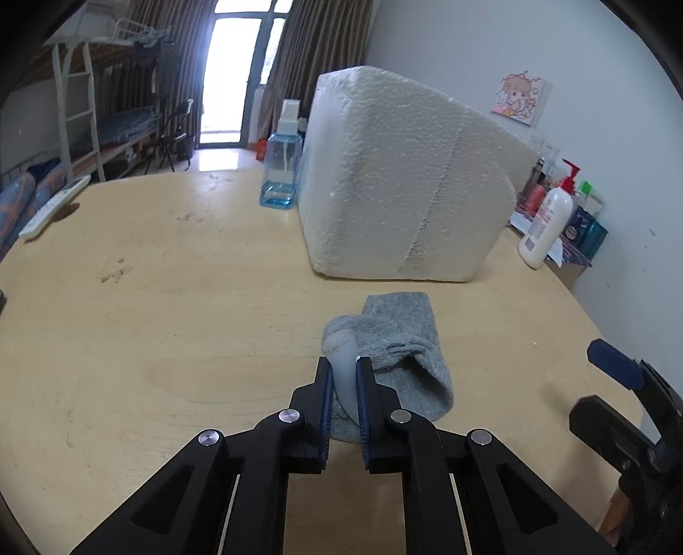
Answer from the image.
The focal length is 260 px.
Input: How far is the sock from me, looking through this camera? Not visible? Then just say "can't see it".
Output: 13.8cm.
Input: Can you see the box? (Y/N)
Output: Y.
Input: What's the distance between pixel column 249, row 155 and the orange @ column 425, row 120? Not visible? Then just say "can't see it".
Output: can't see it
